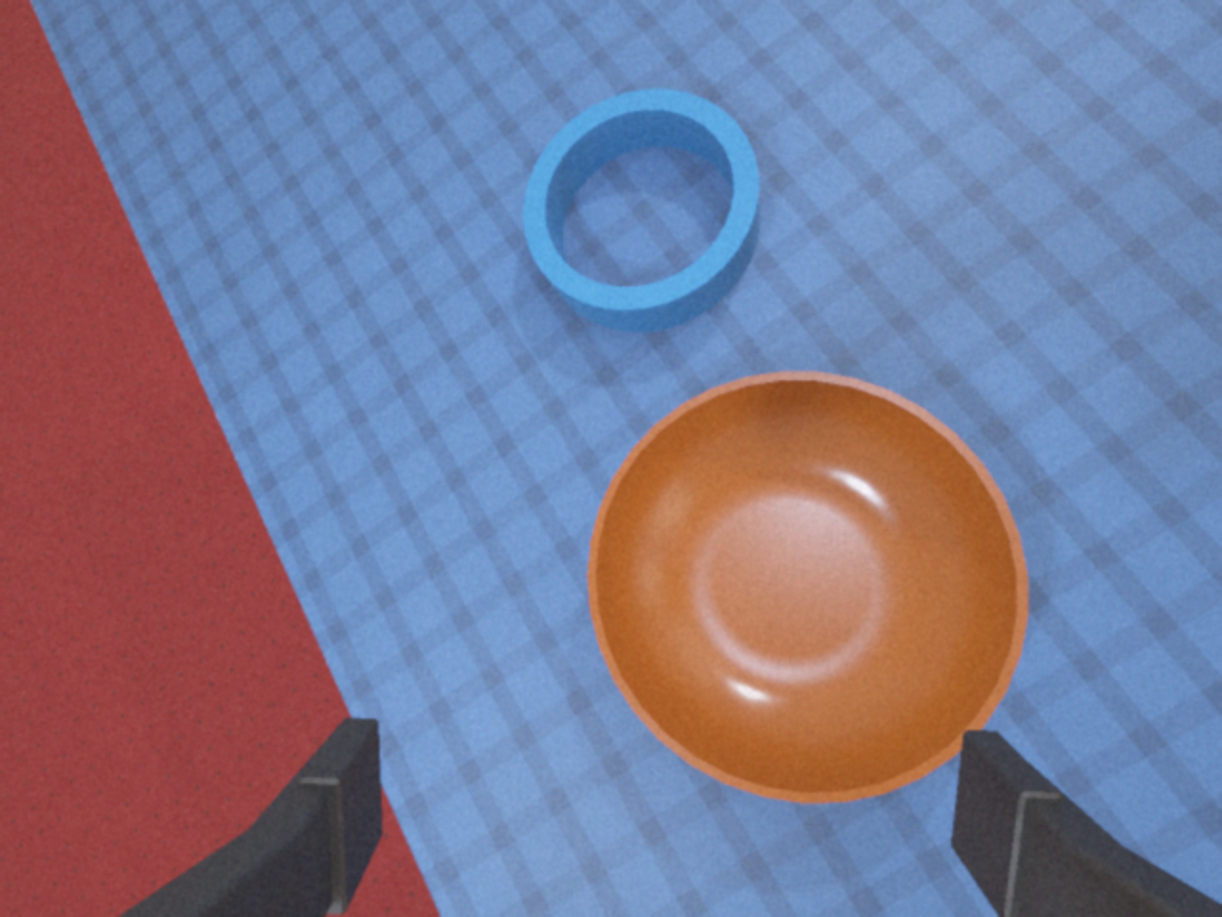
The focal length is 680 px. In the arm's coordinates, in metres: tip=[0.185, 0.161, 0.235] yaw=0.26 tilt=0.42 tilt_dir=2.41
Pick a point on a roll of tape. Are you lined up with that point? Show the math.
Roll of tape: pixel (613, 140)
Spot straight below the gripper: (731, 674)
Gap right in the picture ≈ -0.045 m
Gap up in the picture ≈ 0.217 m
Picture right, in the arm's axes = (cos(yaw), sin(yaw)) = (cos(0.26), sin(0.26)) = (0.966, 0.257)
Picture up, in the arm's axes = (-sin(yaw), cos(yaw)) = (-0.257, 0.966)
Move = gap right × picture right + gap up × picture up = -0.045 × (0.966, 0.257) + 0.217 × (-0.257, 0.966) = (-0.099, 0.198) m
Goal = tip + move = (0.185, 0.161) + (-0.099, 0.198) = (0.086, 0.359) m
Length of the move = √((-0.099)² + 0.198²) = 0.221 m
Lined up (within 0.02 m)? 0.221 ≥ 0.02, so no
